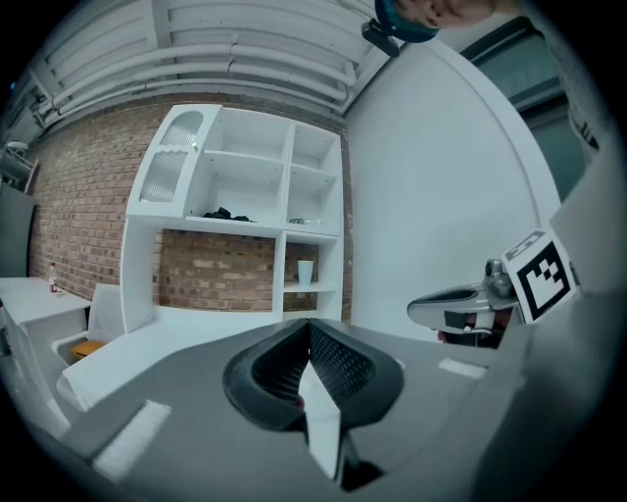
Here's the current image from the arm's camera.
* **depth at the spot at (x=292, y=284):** 711 mm
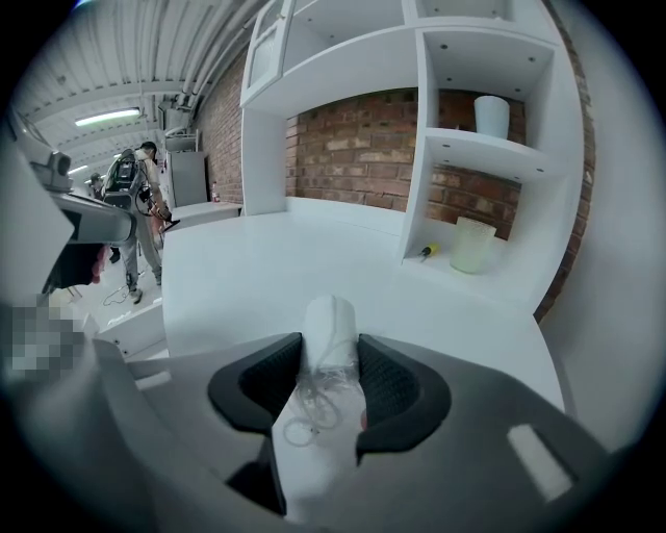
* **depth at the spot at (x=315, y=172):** 731 mm
